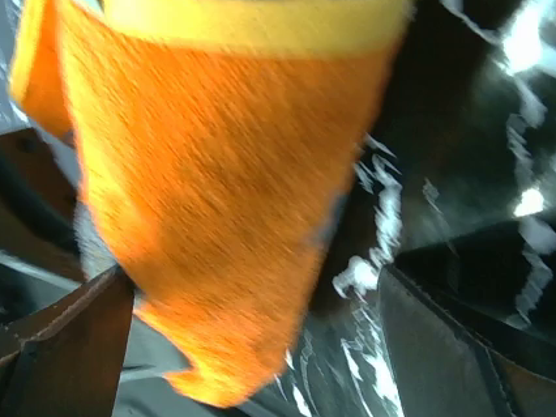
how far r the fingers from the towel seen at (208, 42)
84 mm
